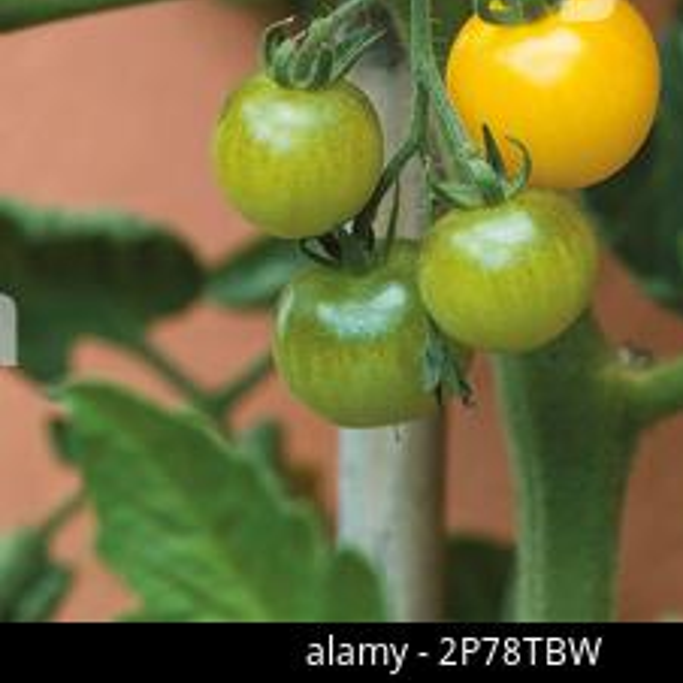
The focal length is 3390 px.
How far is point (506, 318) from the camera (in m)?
0.42
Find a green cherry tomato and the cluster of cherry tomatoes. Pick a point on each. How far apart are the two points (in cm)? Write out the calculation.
Green cherry tomato: pixel (358, 343), depth ≈ 43.9 cm
Cluster of cherry tomatoes: pixel (497, 61), depth ≈ 42.2 cm
Offset across the image ≈ 4.1 cm
Depth offset = 43.9 − 42.2 = 1.7 cm
Straight-line distance = √(offset across the image² + depth offset²) = √(4.1² + 1.7²) = 4.4 cm
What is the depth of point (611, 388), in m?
0.54
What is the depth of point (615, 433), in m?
0.54
